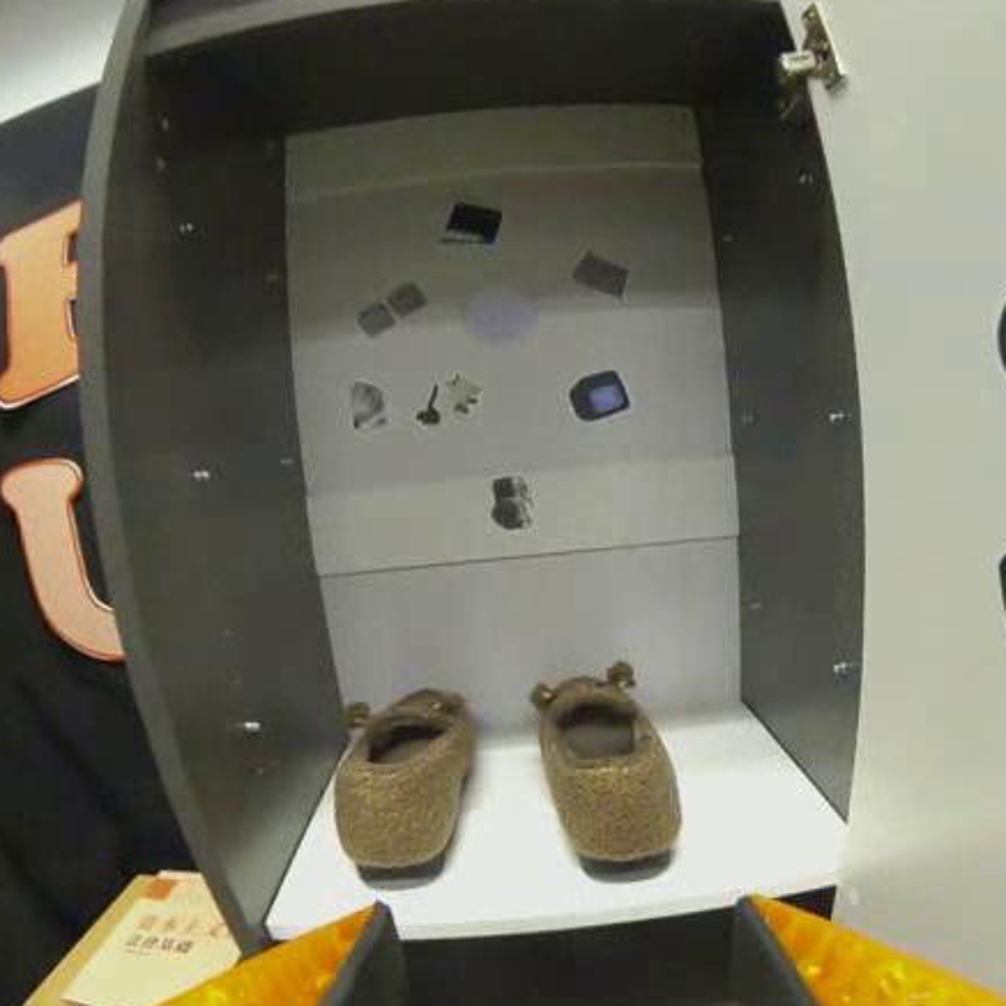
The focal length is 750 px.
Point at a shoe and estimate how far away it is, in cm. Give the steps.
Location: (615, 788)
Endpoints: (548, 785), (666, 751)
Size in pixels = √((666 − 548)² + (785 − 751)²) = 123 px
True size ≈ 6.8 cm
Depth = focal length × true size ÷ size in pixels = 750 × 6.8 ÷ 123 = 41.5 cm
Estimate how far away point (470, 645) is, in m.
0.606
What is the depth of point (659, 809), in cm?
39.4
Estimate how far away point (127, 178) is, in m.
0.247
